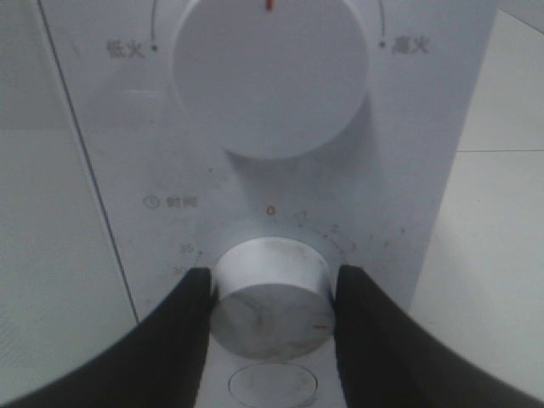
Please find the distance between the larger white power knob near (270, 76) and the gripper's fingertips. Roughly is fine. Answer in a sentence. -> Measured from the fingertips, the larger white power knob near (270, 76) is 6 cm away.
